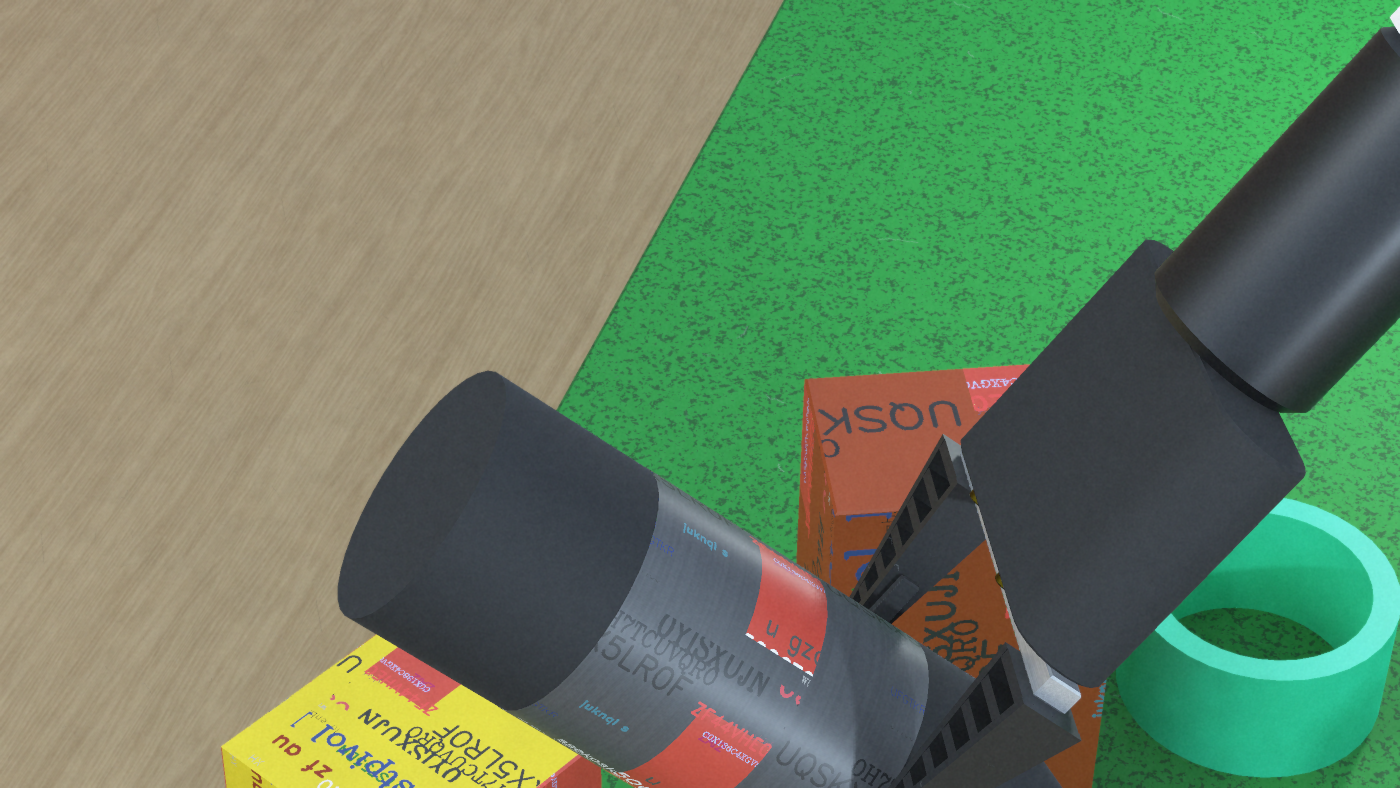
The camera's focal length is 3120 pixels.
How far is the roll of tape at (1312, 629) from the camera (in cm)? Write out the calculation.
Physical size ≈ 10.2 cm
Opposite edges: (1187, 758), (1385, 556)
Size in pixels = sqrt((1385 - 1187)^2 + (758 - 556)^2) = 283 px
Distance = focal length * physical size / size in pixels = 3120 * 10.2 / 283 = 112.5 cm
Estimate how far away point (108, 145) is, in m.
2.606
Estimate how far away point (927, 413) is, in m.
0.984
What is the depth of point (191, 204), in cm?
254.4
